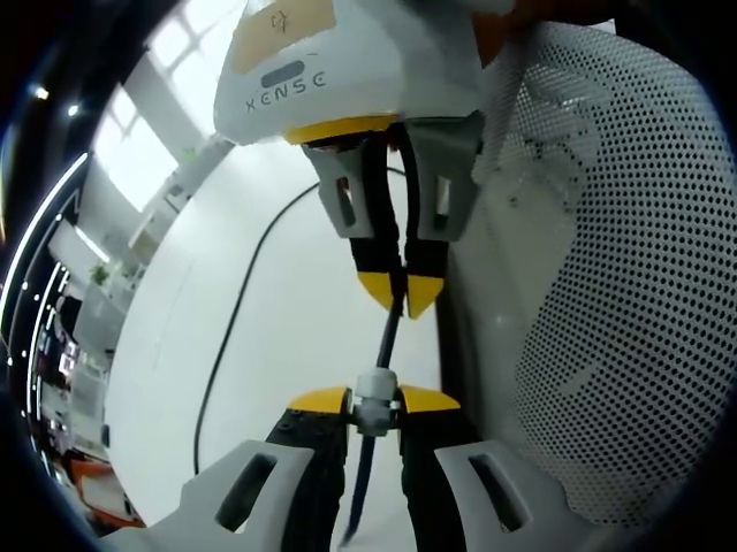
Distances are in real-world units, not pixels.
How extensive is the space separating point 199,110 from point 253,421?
3.006m

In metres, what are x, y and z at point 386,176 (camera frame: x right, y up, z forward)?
(0.007, 0.052, 0.115)

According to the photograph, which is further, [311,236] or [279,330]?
[311,236]

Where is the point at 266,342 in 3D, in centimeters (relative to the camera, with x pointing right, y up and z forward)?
(-13.0, -7.8, 27.4)

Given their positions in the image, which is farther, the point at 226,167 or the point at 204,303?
the point at 226,167

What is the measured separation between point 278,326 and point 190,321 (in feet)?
0.821

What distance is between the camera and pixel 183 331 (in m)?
0.362

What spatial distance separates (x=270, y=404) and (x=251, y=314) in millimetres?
136

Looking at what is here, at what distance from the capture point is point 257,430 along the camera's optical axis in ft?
0.690

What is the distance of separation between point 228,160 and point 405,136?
1.497 meters

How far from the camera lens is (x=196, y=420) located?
0.241m

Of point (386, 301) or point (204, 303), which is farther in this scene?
point (204, 303)

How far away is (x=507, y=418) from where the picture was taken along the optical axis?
0.495ft

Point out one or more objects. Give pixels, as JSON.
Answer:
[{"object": "small grey-white cable gland", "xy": [374, 395]}, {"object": "black cable", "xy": [388, 336]}]

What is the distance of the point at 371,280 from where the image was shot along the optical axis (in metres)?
0.139

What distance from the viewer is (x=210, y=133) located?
6.247 feet

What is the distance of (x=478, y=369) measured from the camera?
0.184 meters

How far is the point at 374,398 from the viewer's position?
9.6 cm
